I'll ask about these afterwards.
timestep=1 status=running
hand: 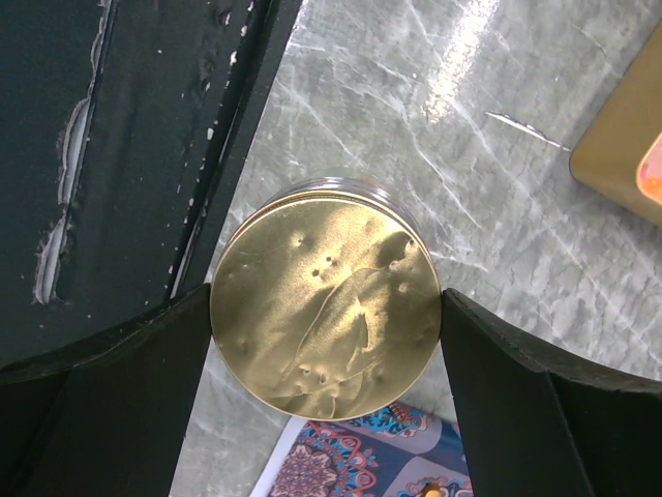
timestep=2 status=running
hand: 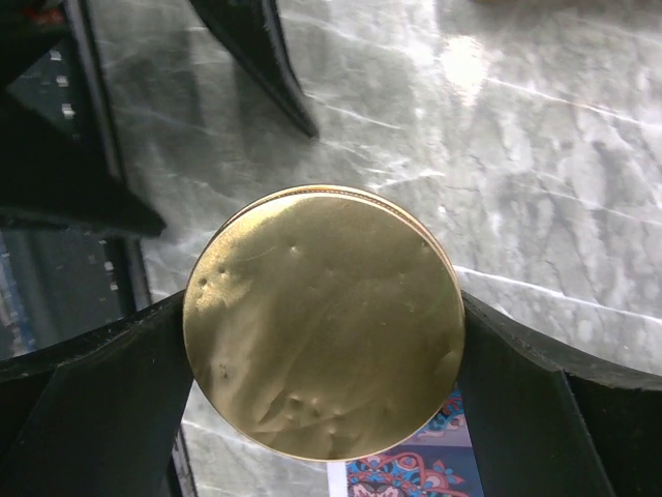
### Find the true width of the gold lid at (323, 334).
~7.9 cm

